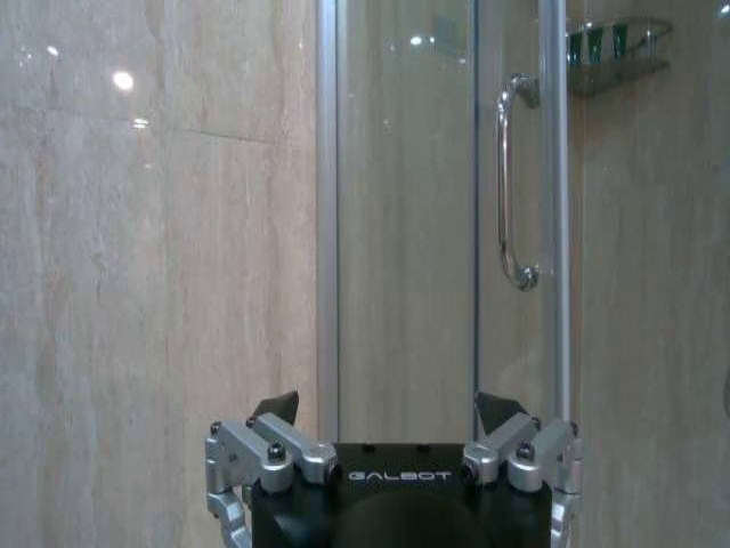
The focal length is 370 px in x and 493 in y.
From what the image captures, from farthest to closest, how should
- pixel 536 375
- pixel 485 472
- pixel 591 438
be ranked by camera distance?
pixel 591 438, pixel 536 375, pixel 485 472

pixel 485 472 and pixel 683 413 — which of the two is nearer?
pixel 485 472

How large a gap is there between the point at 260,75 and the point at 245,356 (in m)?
0.376

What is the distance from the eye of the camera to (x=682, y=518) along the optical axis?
0.888 metres

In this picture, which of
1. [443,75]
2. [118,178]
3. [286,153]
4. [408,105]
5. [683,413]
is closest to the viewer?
[443,75]

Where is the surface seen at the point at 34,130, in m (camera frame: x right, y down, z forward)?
(-0.466, -0.155, 0.525)

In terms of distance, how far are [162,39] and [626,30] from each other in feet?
3.572

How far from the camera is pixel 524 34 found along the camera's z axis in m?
0.373

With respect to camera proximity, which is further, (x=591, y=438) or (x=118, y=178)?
(x=591, y=438)

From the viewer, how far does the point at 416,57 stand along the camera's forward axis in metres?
0.486

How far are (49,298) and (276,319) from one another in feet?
1.079

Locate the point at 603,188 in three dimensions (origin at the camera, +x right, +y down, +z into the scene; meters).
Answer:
(0.679, -0.192, 1.061)

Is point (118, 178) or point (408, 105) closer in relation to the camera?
point (408, 105)

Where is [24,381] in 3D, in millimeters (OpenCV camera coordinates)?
(-482, 110, 526)

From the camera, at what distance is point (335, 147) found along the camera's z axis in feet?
2.295

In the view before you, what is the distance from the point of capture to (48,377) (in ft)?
1.762

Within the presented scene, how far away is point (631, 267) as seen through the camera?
0.997 meters

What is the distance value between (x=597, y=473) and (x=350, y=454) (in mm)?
1177

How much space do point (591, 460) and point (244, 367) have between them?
936 millimetres

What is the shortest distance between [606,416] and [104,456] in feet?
3.860

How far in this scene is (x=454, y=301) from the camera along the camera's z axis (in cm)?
43.7

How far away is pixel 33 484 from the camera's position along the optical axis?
20.98 inches

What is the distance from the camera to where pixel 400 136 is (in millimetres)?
508
